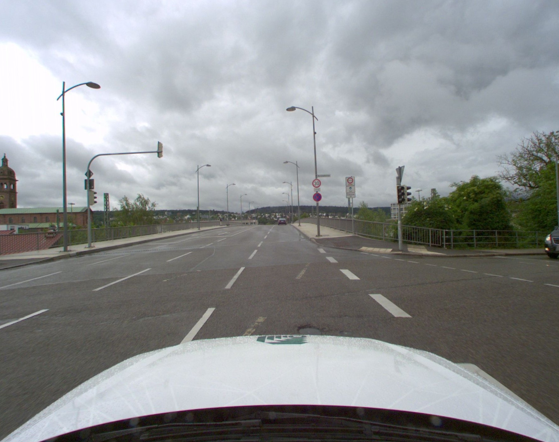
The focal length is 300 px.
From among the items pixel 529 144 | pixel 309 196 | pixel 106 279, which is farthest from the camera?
pixel 529 144

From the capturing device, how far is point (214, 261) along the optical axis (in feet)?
36.5

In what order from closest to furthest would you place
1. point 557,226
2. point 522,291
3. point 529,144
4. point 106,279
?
1. point 522,291
2. point 106,279
3. point 557,226
4. point 529,144

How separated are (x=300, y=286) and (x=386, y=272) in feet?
10.5

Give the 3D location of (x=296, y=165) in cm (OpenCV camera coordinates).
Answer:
(225, -735, 4071)

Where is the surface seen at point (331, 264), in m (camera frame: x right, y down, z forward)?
(1.76, 1.45, 10.39)

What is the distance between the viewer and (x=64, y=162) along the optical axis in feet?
50.4

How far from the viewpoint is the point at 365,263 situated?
10594 millimetres

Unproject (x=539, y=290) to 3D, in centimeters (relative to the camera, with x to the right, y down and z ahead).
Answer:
(560, 147, 661)

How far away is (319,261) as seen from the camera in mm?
10817

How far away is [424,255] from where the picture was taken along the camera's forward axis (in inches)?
526

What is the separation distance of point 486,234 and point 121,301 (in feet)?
67.0

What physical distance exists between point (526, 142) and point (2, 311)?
143 ft

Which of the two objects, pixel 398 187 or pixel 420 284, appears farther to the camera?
pixel 398 187

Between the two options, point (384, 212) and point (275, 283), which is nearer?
point (275, 283)

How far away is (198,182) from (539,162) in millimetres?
40575

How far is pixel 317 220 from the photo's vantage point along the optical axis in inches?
1598

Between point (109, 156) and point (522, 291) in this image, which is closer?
point (522, 291)

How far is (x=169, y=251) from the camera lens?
1513cm

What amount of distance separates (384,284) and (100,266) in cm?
970

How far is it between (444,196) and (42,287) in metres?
22.1

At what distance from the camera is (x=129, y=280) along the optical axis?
8.07 m

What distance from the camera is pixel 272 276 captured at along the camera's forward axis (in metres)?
8.23
